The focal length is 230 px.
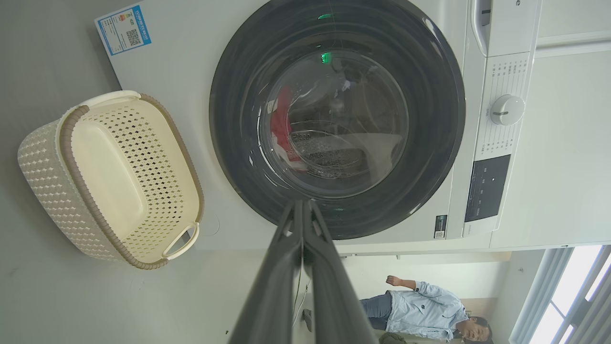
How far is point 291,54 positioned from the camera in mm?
387

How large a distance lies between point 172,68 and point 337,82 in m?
0.289

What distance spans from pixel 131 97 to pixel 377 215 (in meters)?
0.463

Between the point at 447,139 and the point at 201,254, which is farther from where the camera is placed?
the point at 201,254

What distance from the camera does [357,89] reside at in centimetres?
41.8

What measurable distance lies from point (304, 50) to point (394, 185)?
28.5 centimetres

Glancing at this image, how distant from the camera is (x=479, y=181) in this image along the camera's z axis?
417 millimetres

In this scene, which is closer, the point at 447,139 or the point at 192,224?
the point at 447,139

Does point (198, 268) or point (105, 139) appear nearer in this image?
point (105, 139)

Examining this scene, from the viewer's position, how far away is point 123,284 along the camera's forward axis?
440 mm

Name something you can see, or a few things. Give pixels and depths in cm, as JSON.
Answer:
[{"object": "round dial", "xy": [507, 110], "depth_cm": 35.1}]

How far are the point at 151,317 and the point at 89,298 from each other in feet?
0.534

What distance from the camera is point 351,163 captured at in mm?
494

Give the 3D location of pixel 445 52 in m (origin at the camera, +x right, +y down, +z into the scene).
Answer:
(0.191, -0.161, 0.316)

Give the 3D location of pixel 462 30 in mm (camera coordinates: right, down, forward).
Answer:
(219, -195, 319)

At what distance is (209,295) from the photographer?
71.8 centimetres

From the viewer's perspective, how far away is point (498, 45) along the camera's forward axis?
32.0 cm

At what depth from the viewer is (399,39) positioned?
0.328 meters
